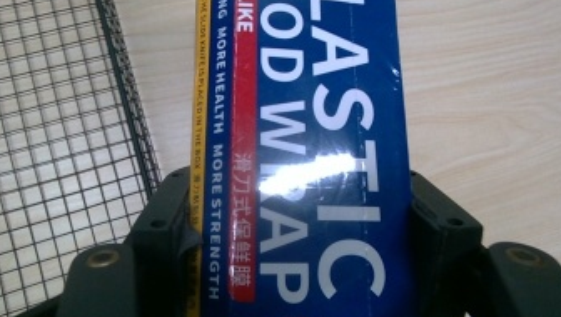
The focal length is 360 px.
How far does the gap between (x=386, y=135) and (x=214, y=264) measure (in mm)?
50

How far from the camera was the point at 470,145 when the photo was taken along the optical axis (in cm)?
29.8

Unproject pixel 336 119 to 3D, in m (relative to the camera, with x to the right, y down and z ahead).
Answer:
(0.013, -0.009, 0.087)

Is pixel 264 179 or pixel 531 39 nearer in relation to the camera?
pixel 264 179

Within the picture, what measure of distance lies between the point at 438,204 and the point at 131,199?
218 millimetres

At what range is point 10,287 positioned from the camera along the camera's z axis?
22.6cm

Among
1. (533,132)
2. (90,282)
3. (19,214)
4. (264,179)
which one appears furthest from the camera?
(533,132)

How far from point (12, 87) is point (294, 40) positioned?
9.66 inches

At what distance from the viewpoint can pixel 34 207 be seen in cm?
23.5

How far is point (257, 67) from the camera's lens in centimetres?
8.7

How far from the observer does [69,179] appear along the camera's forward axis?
24.1 centimetres

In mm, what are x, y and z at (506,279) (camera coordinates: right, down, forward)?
(38, 21, 63)

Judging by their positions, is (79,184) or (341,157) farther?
(79,184)

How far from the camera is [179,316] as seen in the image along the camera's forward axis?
74mm

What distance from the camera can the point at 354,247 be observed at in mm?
80

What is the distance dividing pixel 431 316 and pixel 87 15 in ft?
0.941

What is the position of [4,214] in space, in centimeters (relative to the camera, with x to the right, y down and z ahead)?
(-18.8, 3.8, 23.1)

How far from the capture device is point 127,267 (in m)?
0.063

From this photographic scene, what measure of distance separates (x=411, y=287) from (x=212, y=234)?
45 mm

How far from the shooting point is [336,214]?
8.1 centimetres

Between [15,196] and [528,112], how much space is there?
1.300ft

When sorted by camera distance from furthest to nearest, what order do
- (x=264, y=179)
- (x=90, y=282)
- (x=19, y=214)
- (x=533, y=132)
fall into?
(x=533, y=132) > (x=19, y=214) > (x=264, y=179) > (x=90, y=282)

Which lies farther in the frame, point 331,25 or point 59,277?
point 59,277
